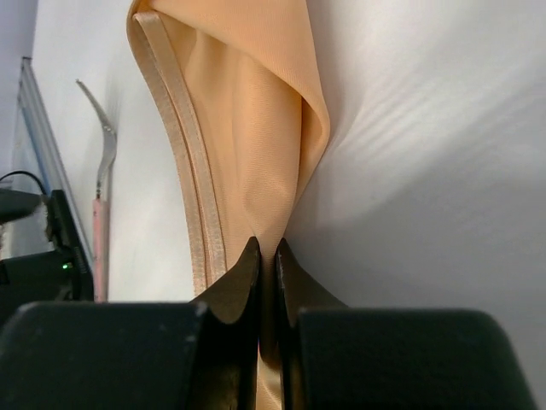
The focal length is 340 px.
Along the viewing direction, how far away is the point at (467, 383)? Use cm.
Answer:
Approximately 2.9 centimeters.
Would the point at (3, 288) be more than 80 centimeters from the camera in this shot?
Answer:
no
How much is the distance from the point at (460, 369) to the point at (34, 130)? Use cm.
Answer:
Around 54.7 centimeters.
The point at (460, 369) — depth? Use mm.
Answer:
Roughly 30 millimeters from the viewpoint.
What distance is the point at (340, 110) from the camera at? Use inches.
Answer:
4.7 inches or so.
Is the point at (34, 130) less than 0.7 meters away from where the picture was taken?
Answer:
yes
